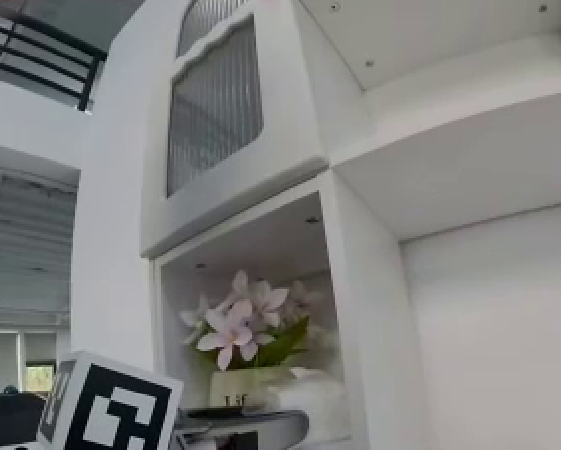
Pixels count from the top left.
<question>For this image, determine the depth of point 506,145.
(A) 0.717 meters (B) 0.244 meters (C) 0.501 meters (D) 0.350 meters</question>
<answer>B</answer>
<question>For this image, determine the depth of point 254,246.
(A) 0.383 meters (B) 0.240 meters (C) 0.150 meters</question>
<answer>A</answer>
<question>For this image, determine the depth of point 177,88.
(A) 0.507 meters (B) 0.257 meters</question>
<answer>A</answer>
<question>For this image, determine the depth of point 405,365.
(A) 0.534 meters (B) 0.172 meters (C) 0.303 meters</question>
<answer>C</answer>
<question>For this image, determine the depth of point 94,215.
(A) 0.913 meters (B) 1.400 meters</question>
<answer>B</answer>
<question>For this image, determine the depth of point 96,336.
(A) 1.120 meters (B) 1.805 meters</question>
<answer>A</answer>
